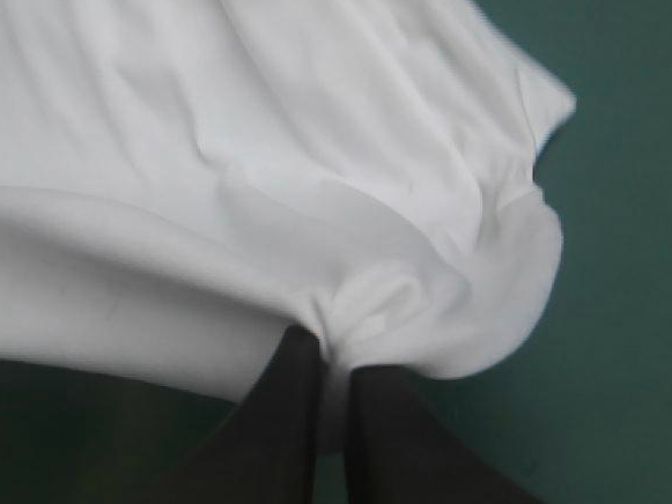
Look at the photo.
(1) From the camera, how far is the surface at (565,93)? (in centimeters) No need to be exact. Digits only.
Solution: 36
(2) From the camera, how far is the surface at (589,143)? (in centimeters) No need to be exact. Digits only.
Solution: 36
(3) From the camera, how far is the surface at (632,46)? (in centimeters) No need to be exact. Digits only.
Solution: 36
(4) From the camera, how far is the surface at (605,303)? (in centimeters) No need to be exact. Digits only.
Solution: 35
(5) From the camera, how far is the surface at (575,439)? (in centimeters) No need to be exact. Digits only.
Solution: 34
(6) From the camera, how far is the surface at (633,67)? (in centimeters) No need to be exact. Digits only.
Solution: 36
